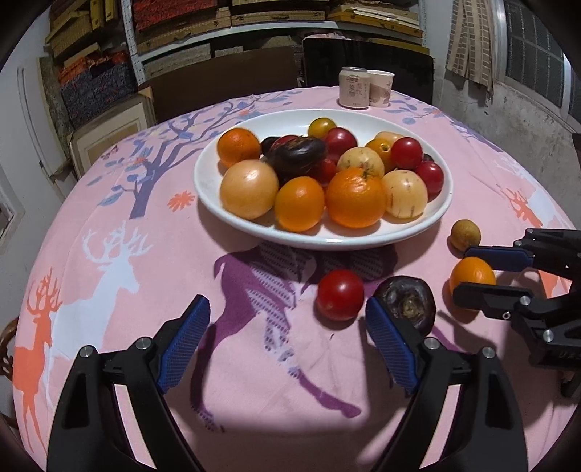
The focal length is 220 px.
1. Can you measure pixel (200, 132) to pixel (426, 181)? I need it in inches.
It comes to 14.9in.
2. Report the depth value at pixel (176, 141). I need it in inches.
I'd estimate 13.3in.
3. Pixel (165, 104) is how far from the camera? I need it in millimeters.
About 932mm from the camera.
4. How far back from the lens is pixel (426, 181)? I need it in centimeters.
Around 15.9cm.
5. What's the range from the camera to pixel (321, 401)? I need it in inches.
Approximately 3.8in.
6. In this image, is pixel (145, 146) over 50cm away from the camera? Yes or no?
no
